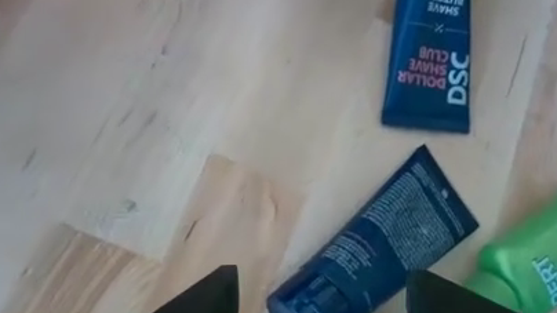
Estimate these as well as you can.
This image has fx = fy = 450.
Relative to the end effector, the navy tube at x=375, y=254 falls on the right.
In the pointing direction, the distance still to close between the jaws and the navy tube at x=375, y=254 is 5.2 cm.
